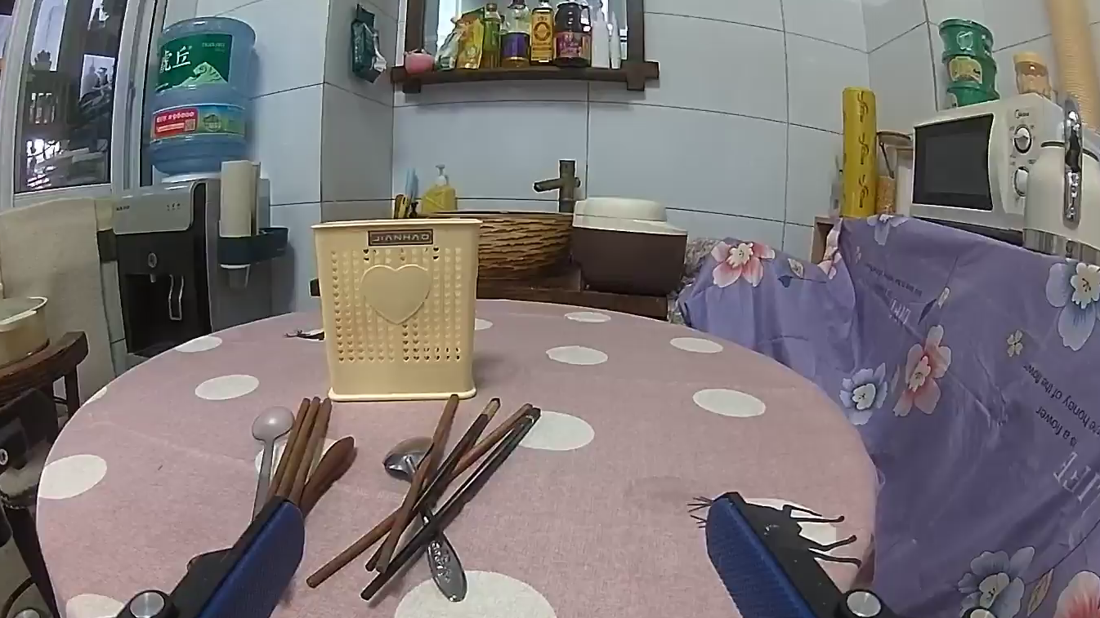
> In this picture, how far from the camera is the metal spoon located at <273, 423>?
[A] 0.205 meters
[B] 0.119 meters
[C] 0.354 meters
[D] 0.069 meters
[C] 0.354 meters
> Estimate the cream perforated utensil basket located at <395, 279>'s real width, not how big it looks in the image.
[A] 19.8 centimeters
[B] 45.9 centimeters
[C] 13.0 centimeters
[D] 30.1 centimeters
[C] 13.0 centimeters
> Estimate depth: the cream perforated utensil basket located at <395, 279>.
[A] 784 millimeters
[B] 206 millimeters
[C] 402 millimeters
[C] 402 millimeters
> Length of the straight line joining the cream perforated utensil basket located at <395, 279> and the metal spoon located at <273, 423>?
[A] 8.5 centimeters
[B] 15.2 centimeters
[B] 15.2 centimeters
